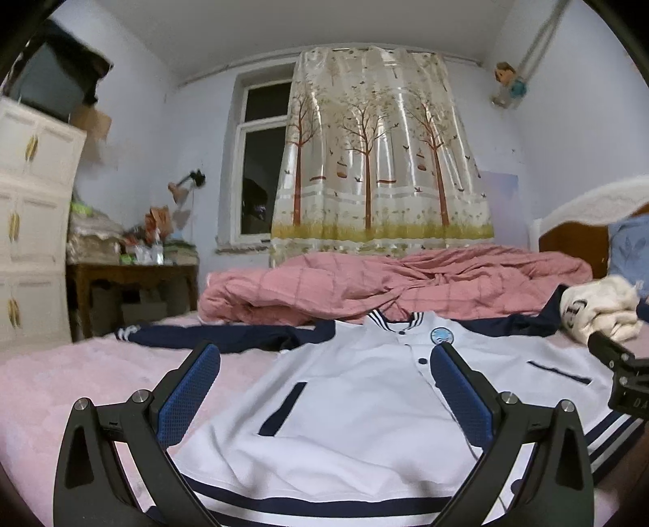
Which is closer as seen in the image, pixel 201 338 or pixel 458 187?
pixel 201 338

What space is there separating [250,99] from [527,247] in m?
2.547

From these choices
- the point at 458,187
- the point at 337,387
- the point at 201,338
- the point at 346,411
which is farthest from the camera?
the point at 458,187

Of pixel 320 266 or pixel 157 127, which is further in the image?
pixel 157 127

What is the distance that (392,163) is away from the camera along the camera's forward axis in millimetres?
1358

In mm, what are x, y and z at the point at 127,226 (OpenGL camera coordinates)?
(-1422, 326, -1389)

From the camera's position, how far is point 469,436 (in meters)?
0.061

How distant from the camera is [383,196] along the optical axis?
54.17 inches

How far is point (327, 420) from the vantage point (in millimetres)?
246

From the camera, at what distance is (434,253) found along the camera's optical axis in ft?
3.268

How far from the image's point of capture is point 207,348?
3.77 inches

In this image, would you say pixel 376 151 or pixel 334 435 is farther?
pixel 376 151

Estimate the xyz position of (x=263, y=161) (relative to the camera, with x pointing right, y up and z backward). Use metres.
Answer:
(-0.459, 0.837, -1.747)

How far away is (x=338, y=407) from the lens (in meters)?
0.278

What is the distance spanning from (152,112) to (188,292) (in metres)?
1.609

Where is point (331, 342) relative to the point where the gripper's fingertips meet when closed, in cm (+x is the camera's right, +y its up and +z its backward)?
(1.9, -12.8, -41.9)

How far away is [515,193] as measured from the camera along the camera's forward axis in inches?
52.86

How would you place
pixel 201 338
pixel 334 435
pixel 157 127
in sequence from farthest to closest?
pixel 157 127, pixel 201 338, pixel 334 435

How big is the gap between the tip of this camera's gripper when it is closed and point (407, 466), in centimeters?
15.3

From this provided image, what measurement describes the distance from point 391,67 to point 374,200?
1094 mm

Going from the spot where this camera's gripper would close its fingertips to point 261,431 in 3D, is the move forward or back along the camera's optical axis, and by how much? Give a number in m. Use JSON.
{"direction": "forward", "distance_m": 0.078}

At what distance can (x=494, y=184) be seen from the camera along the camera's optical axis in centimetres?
136.1

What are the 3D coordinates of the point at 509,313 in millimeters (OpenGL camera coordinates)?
(624, -144, -656)

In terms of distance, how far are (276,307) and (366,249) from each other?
79.7 centimetres

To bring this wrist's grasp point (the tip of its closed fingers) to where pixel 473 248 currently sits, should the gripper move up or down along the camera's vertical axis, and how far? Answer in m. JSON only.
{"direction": "up", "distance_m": 0.133}

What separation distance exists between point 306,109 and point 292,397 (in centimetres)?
164.1

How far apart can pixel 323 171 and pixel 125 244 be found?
1188 mm
